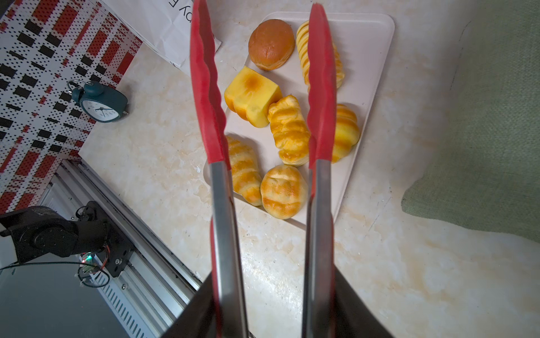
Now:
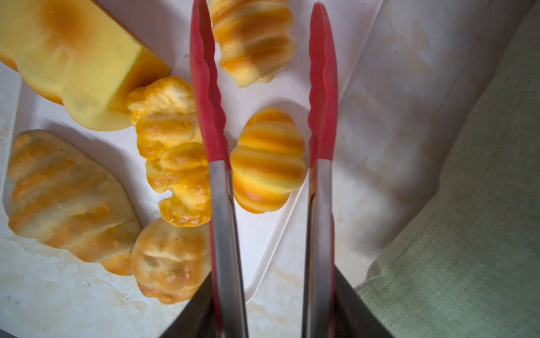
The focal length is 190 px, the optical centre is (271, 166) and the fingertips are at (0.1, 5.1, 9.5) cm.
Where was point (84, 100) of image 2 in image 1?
[255, 107]
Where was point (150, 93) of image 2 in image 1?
[279, 102]
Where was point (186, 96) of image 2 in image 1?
[294, 100]
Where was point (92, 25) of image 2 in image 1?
[261, 82]
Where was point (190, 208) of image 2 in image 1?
[294, 150]
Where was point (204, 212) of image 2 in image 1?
[302, 150]
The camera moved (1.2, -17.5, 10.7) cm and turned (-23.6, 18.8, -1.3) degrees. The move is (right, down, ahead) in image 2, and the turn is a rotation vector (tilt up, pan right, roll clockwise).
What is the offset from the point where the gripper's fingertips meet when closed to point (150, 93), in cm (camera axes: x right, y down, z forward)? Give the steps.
Same point in image 1: (279, 102)
Lens distortion: small, but non-square pixels can throw off triangulation
Depth ≈ 14.6 cm
Right of the camera ≈ -9.4 cm
Down from the camera ≈ -5.2 cm
Offset = (right, down, depth) - fingertips = (-9.4, -5.2, 14.6) - (0.1, 5.1, 9.5) = (-9.5, -10.3, 5.1) cm
If I closed now, would that point be between the fingertips? no
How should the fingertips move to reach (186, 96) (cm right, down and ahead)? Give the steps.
Same point in image 1: (294, 100)
Lens distortion: small, but non-square pixels can throw off triangulation
Depth ≈ 14.7 cm
Right of the camera ≈ -6.7 cm
Down from the camera ≈ -5.0 cm
Offset = (right, down, depth) - fingertips = (-6.7, -5.0, 14.7) - (0.1, 5.1, 9.5) = (-6.8, -10.1, 5.2) cm
If I closed now, would that point be between the fingertips? no
